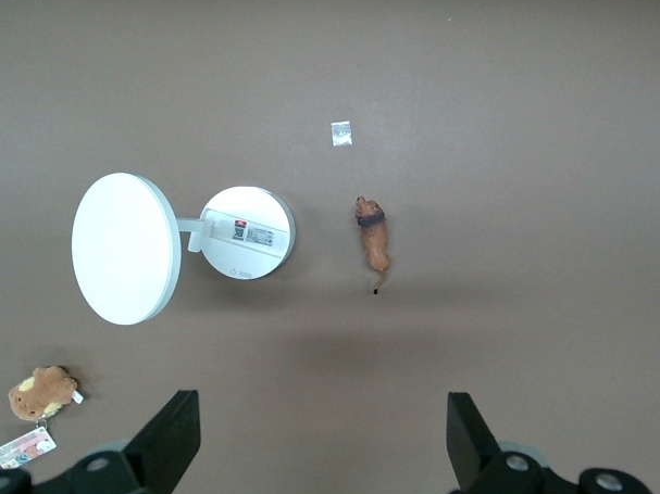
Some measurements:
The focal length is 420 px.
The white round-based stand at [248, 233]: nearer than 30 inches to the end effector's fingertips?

yep

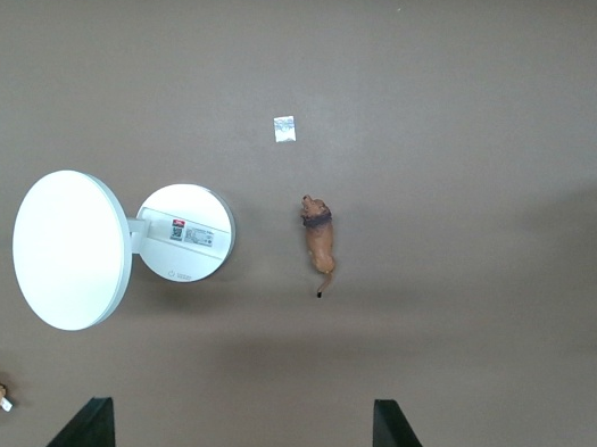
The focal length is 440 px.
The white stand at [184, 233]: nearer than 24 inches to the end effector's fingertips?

yep

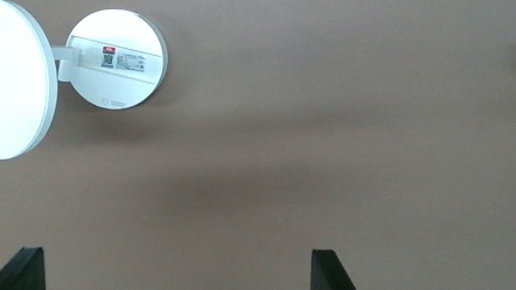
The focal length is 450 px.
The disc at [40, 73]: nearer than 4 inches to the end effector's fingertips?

nope

